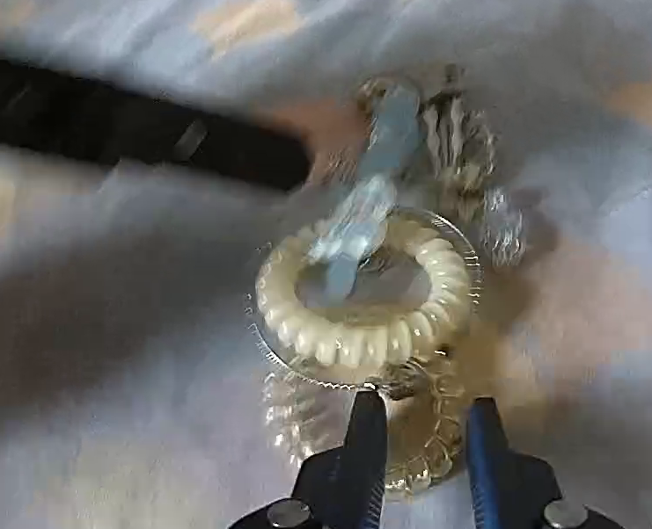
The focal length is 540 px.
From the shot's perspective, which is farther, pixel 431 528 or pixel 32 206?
pixel 32 206

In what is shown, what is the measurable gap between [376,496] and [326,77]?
0.537 ft

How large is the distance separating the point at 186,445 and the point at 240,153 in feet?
0.25

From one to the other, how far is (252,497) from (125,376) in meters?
0.05

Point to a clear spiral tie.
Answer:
[420, 437]

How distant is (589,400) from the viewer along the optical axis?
12.7cm

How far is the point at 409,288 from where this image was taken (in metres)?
0.14

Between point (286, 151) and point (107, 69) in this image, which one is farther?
point (107, 69)

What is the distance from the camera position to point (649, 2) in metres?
0.22

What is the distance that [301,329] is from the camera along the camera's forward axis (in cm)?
13.5

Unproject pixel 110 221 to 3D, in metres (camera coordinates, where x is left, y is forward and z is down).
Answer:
(0.076, 0.178, -0.015)

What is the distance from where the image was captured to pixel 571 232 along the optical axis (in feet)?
0.51

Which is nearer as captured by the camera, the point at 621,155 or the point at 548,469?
the point at 548,469

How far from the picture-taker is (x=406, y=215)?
6.08 inches

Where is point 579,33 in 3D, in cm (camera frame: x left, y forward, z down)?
(-11.1, 21.0, -10.7)

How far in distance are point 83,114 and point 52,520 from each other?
0.11 metres

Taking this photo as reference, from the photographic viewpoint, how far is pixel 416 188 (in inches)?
6.67

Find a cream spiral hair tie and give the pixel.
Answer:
[362,300]

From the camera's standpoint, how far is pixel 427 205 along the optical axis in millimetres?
165
